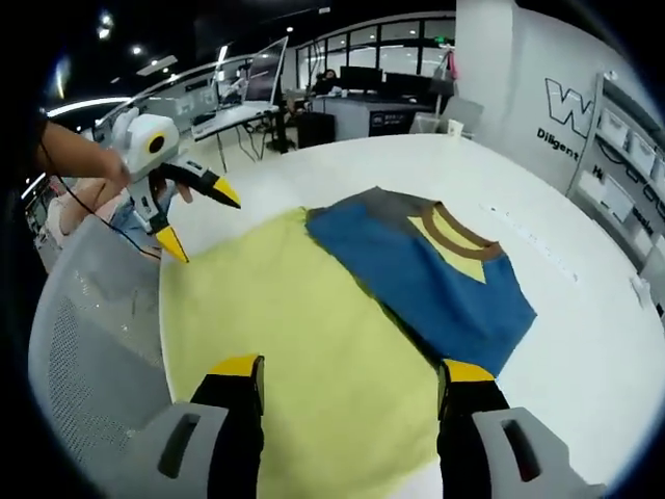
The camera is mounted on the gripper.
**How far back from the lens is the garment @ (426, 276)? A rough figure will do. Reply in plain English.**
Relative to the camera, the garment @ (426, 276) sits at a depth of 24 centimeters.

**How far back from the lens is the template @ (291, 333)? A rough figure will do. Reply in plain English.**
Relative to the camera, the template @ (291, 333) sits at a depth of 20 centimeters.

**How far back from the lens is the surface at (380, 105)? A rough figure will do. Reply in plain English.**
Relative to the camera, the surface at (380, 105) sits at a depth of 174 centimeters.

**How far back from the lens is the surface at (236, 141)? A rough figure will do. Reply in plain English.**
Relative to the camera, the surface at (236, 141) sits at a depth of 333 centimeters.

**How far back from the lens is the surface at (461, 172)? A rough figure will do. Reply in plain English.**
Relative to the camera, the surface at (461, 172) sits at a depth of 49 centimeters.

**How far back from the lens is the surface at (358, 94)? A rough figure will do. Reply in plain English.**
Relative to the camera, the surface at (358, 94) sits at a depth of 219 centimeters.

